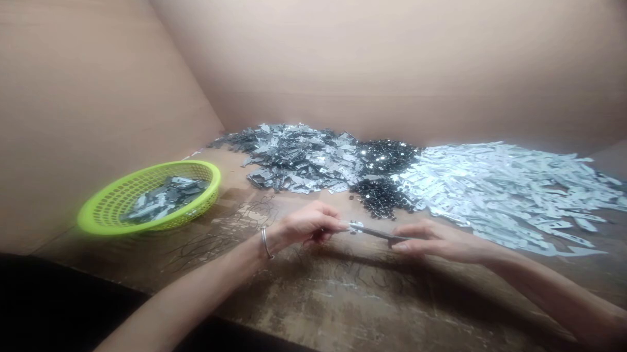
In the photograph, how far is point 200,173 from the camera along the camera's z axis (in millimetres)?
421

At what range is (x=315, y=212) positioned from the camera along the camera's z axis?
228 millimetres

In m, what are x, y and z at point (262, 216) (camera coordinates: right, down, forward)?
(-0.108, 0.116, 0.356)

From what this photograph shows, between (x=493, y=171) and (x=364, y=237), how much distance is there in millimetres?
414

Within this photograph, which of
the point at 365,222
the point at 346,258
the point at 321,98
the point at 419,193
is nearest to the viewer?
the point at 346,258

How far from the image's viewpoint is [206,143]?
612 mm

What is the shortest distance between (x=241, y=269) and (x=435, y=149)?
0.64 metres

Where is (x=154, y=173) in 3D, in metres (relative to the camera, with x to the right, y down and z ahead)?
(-0.378, -0.009, 0.395)

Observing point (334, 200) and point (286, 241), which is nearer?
point (286, 241)

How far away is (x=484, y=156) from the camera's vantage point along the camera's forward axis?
44.9 centimetres

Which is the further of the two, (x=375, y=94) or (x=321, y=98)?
(x=321, y=98)

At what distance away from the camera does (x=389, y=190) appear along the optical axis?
377 millimetres

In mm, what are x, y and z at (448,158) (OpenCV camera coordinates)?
(392, -67, 459)

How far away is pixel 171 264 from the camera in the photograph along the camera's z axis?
0.29m

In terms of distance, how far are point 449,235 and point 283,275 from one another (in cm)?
25.1

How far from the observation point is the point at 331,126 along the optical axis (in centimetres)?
54.5

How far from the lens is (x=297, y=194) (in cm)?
40.0

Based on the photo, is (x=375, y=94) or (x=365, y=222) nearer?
(x=365, y=222)

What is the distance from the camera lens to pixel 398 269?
26.3 centimetres

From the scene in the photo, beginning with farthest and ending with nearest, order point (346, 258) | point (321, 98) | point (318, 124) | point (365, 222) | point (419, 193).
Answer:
point (318, 124), point (321, 98), point (419, 193), point (365, 222), point (346, 258)

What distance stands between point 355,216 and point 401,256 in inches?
4.46

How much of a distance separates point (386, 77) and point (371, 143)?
0.23 meters

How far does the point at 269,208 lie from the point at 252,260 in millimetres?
167
